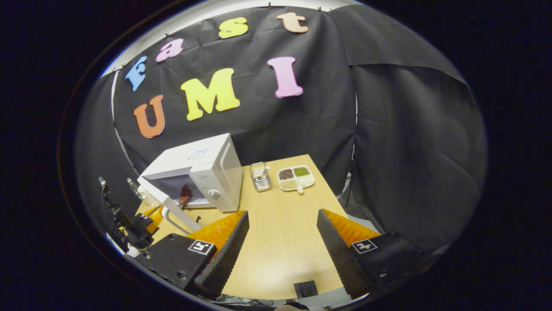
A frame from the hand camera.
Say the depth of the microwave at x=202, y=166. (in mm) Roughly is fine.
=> 374 mm
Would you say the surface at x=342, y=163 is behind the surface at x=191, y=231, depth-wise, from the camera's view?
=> yes
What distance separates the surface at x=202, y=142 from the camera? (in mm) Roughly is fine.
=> 559 mm
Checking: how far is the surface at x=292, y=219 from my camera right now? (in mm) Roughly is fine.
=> 445 mm
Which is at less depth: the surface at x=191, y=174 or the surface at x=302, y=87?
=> the surface at x=191, y=174
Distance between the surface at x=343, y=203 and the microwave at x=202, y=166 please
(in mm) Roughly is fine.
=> 1408 mm
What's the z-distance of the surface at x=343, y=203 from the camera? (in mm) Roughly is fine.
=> 1292 mm
